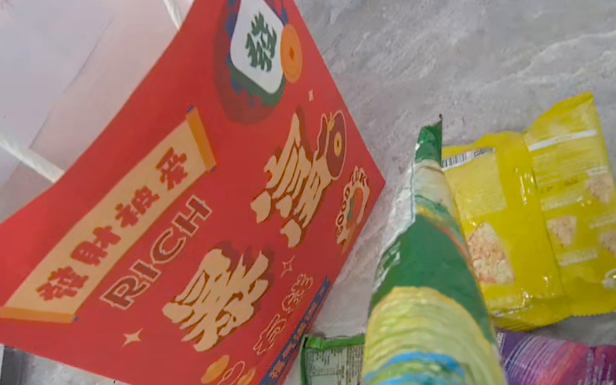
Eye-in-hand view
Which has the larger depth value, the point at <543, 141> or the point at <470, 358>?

the point at <543, 141>

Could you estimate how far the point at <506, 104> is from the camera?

42.9 centimeters

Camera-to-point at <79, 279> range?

22.2 centimeters

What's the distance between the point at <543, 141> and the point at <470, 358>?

30.5 centimeters

